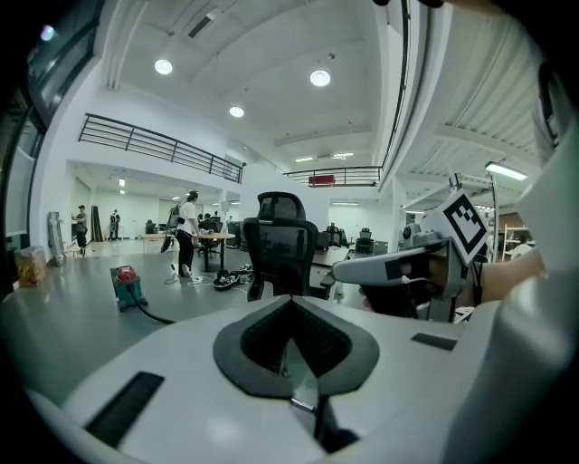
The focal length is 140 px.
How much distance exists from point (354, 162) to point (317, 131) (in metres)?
3.259

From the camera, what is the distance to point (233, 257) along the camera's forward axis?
12.472ft

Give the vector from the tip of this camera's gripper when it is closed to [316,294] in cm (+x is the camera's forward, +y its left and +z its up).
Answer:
(86.7, -19.9, -45.2)

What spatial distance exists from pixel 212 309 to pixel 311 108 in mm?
7191

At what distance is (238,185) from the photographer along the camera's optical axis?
6.099 m

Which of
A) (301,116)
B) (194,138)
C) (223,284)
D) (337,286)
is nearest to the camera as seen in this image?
(223,284)

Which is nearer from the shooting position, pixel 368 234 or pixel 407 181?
pixel 407 181

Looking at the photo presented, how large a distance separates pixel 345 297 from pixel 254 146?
775.6 cm

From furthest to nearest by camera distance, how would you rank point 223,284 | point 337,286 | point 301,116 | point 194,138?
1. point 301,116
2. point 194,138
3. point 337,286
4. point 223,284

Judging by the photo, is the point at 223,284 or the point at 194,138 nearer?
the point at 223,284

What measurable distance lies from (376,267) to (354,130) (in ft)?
27.077

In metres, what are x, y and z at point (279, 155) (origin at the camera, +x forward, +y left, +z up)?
(8.361, 0.656, 4.836)

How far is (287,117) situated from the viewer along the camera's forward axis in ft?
17.397

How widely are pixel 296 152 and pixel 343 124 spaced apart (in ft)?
11.762

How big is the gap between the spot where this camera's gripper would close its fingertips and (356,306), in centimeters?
213.1

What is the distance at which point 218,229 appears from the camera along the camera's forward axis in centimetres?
373.2

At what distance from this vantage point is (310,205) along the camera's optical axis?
4587 mm

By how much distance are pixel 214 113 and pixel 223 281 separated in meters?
6.265

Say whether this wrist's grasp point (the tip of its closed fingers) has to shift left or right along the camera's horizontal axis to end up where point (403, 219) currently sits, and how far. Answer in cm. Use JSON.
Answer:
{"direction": "right", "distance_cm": 257.4}

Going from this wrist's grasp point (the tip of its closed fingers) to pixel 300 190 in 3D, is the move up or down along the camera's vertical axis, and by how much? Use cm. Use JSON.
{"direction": "up", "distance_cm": 140.7}

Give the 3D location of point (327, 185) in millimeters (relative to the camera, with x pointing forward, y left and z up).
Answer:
(6110, -1772, 2039)

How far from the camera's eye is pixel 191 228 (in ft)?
7.169

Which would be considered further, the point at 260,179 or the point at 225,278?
the point at 260,179

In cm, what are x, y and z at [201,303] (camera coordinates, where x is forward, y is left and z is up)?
(147.4, 114.1, -96.6)

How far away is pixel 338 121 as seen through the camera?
533.4cm

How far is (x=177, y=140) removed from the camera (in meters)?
3.443

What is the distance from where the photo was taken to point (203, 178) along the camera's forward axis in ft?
14.923
